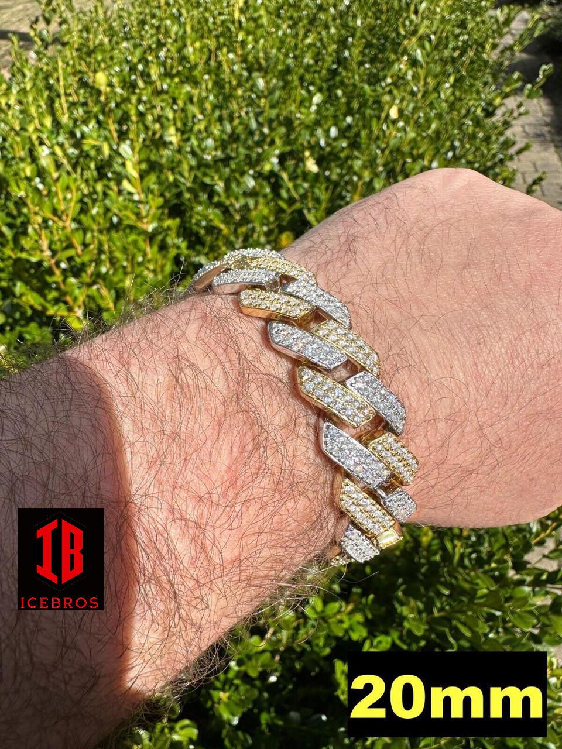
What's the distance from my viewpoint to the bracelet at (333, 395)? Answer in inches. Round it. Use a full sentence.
The bracelet at (333, 395) sits 7 in from the camera.
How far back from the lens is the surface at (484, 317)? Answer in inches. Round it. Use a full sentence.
The surface at (484, 317) lies at roughly 8 in from the camera.
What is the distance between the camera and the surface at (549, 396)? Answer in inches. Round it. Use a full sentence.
The surface at (549, 396) appears at a camera distance of 7 in.
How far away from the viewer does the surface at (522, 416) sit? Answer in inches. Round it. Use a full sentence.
Judging by eye, the surface at (522, 416) is 7 in from the camera.
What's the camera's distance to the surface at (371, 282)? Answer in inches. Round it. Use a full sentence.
The camera sees the surface at (371, 282) at a depth of 8 in.
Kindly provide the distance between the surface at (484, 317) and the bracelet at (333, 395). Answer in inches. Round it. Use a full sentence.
The Euclidean distance from the surface at (484, 317) to the bracelet at (333, 395) measures 2 in.
